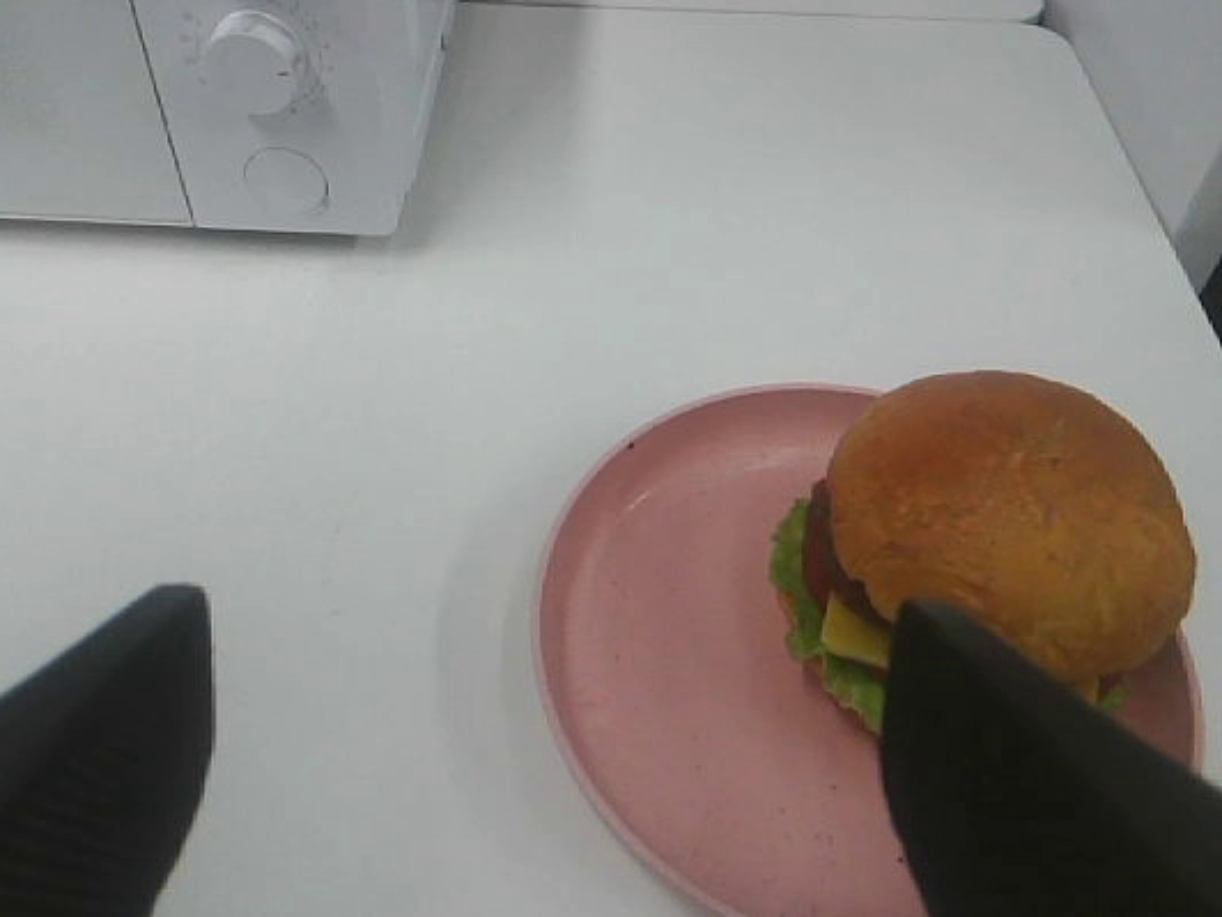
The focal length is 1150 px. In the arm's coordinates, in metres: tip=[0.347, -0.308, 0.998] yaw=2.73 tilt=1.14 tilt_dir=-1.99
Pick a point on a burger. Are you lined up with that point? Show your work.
Burger: at (1009, 511)
Where the gripper would land if it went straight down: below the picture
Gap right in the picture ≈ 0.128 m
Gap up in the picture ≈ 0.128 m
Picture right, in the arm's axes = (cos(yaw), sin(yaw)) = (cos(2.73), sin(2.73)) = (-0.916, 0.400)
Picture up, in the arm's axes = (-sin(yaw), cos(yaw)) = (-0.400, -0.916)
Move = gap right × picture right + gap up × picture up = 0.128 × (-0.916, 0.400) + 0.128 × (-0.400, -0.916) = (-0.168, -0.066) m
New position = tip + move = (0.347, -0.308) + (-0.168, -0.066) = (0.179, -0.374) m
Length of the move = √((-0.168)² + (-0.066)²) = 0.180 m
Lined up (within 0.02 m)? 0.180 ≥ 0.02, so no
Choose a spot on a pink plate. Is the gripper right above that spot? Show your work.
Pink plate: at (664, 600)
Where the gripper would land if it went straight down: below the picture
Gap right in the picture ≈ 0.048 m
Gap up in the picture ≈ 0.158 m
Picture right, in the arm's axes = (cos(yaw), sin(yaw)) = (cos(2.73), sin(2.73)) = (-0.916, 0.400)
Picture up, in the arm's axes = (-sin(yaw), cos(yaw)) = (-0.400, -0.916)
Move = gap right × picture right + gap up × picture up = 0.048 × (-0.916, 0.400) + 0.158 × (-0.400, -0.916) = (-0.107, -0.126) m
New position = tip + move = (0.347, -0.308) + (-0.107, -0.126) = (0.240, -0.434) m
Length of the move = √((-0.107)² + (-0.126)²) = 0.165 m
Lined up (within 0.02 m)? 0.165 ≥ 0.02, so no
